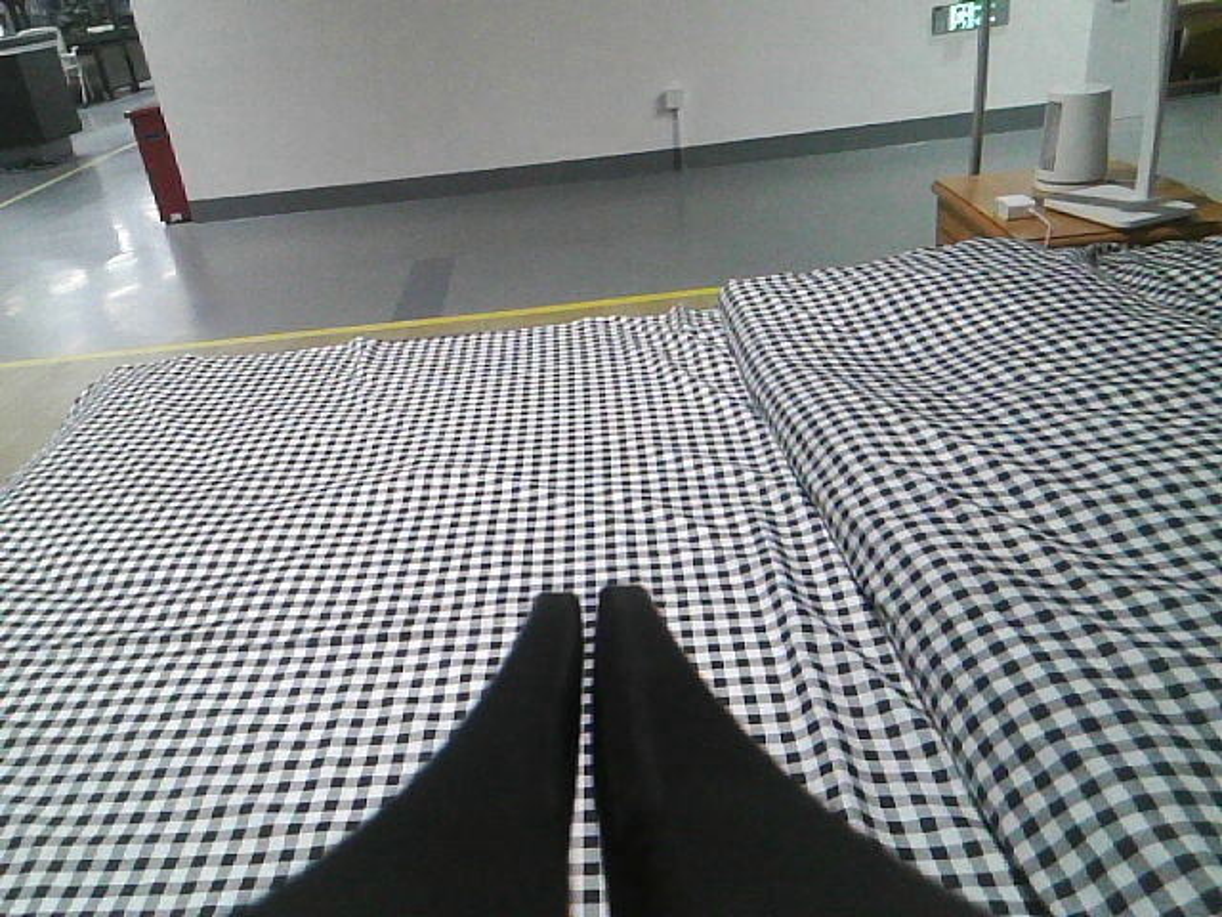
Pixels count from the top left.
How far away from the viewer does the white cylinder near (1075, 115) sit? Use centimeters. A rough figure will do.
178

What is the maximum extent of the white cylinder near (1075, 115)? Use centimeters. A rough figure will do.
18

